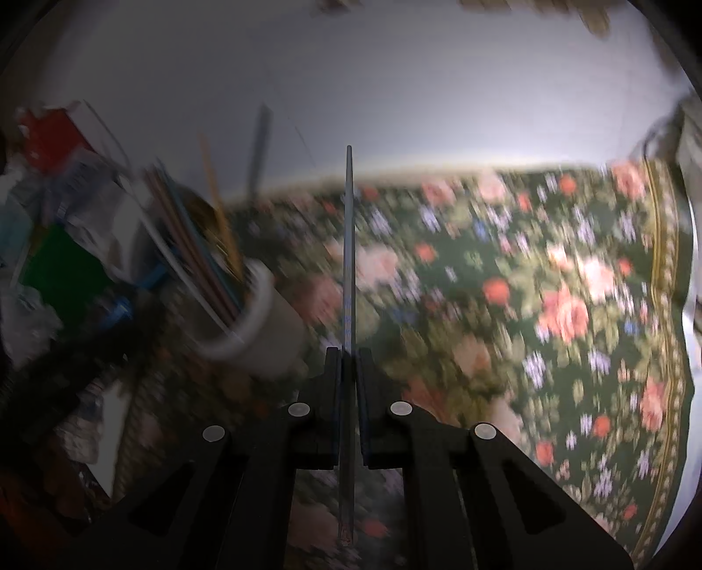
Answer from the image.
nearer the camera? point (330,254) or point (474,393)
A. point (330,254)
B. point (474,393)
B
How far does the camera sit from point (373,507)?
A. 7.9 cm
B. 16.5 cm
B
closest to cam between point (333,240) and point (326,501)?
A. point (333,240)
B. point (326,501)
B
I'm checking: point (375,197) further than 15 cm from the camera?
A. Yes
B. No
A
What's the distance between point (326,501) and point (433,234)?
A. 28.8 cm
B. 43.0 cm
A
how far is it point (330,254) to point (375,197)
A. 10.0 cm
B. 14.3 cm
A
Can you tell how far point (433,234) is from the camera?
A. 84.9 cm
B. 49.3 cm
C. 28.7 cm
C
